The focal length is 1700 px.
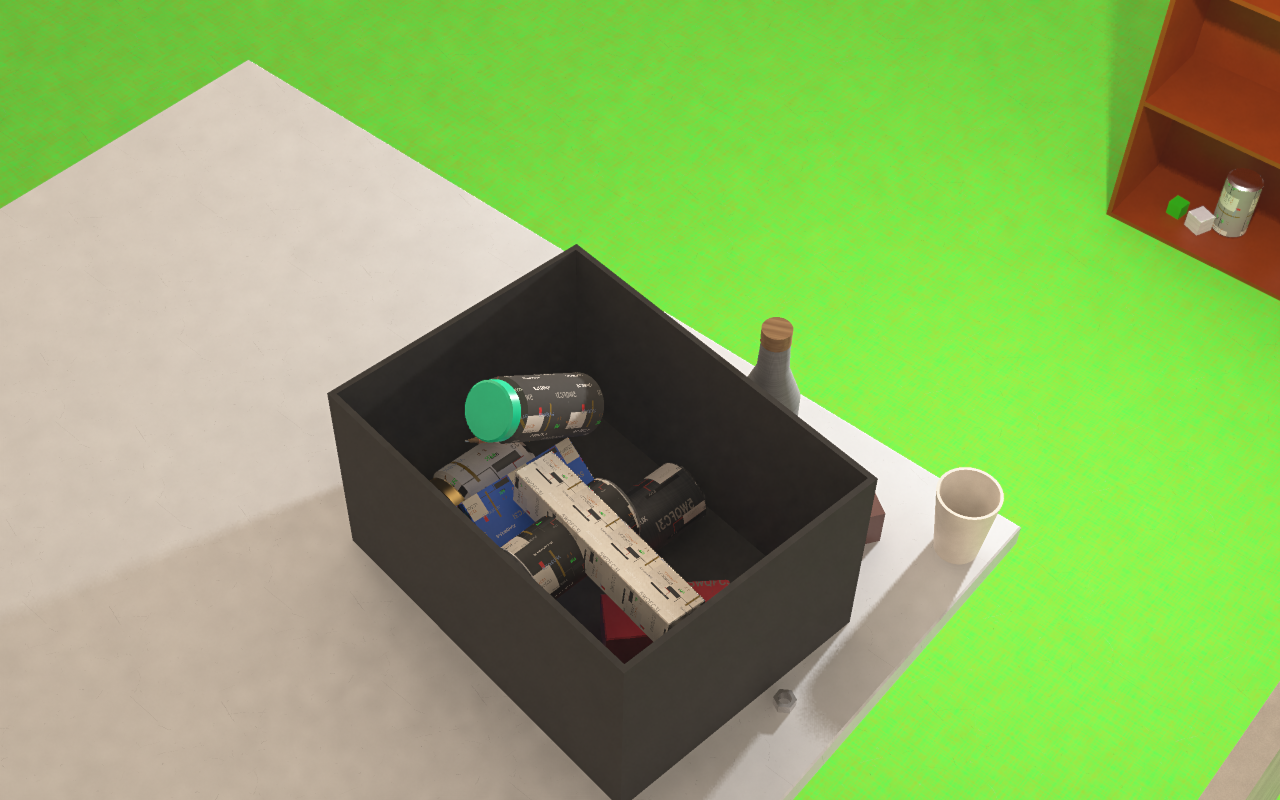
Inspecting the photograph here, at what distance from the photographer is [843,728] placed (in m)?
1.573

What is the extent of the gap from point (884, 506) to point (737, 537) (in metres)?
0.159

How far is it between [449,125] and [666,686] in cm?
217.6

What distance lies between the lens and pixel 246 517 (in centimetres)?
172.1

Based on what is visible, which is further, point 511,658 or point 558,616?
point 511,658

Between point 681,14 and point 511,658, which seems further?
point 681,14

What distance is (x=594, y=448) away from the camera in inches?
70.38

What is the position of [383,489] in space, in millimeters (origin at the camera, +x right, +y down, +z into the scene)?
(-235, 82, 1558)

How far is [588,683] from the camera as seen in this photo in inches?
55.78

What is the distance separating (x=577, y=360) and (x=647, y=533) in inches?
9.26

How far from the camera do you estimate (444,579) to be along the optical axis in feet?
5.106

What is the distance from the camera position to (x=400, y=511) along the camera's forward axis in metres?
1.553

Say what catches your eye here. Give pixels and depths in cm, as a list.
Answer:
- cup [964,513]: 171.0 cm
- box [607,547]: 147.3 cm

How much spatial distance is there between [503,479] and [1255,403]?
72.43 inches

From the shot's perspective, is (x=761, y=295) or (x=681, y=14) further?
(x=681, y=14)

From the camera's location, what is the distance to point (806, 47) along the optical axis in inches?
142.02

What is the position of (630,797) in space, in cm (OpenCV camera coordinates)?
(-0.8, 35.3, 151.3)

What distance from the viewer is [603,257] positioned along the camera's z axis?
3.163 meters
